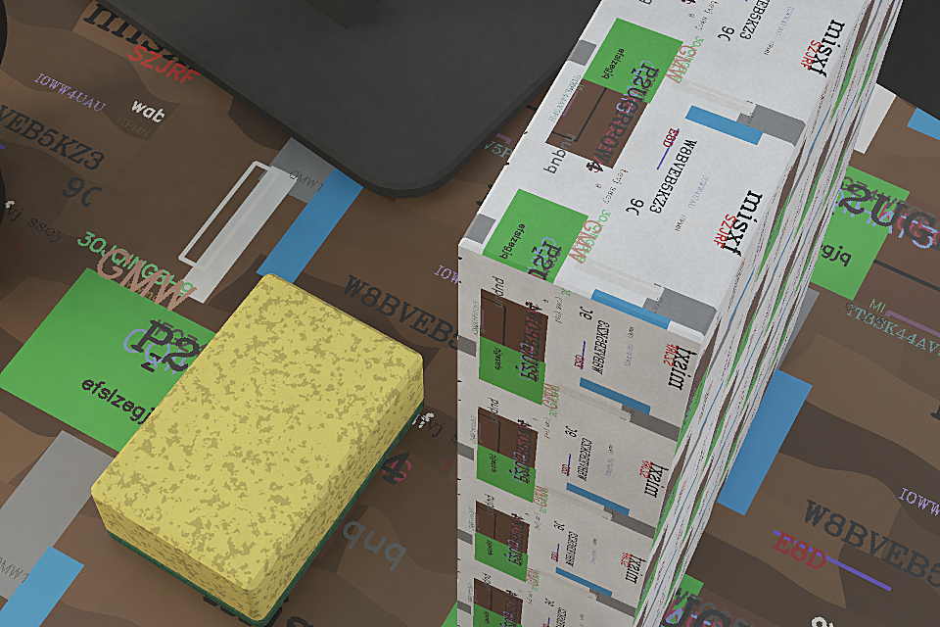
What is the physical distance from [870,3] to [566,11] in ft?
1.156

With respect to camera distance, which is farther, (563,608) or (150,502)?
(150,502)

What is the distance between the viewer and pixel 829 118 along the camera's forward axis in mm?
414

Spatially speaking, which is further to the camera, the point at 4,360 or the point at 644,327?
the point at 4,360

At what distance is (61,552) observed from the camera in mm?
614

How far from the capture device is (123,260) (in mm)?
680

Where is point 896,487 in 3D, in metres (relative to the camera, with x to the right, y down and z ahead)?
(0.160, 0.065, 0.630)

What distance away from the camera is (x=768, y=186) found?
34.8cm

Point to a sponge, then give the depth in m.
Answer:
(261, 448), 0.594 m

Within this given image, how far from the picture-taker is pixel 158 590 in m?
0.606

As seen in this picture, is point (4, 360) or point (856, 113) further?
point (4, 360)

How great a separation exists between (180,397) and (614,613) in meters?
0.212

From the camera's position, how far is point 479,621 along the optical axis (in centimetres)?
50.9

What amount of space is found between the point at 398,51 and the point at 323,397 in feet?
0.618

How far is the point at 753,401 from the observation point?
594 mm

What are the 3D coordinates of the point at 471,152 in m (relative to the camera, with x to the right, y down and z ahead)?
(0.001, -0.067, 0.701)

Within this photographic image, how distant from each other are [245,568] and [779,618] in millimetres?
191

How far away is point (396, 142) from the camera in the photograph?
0.700m
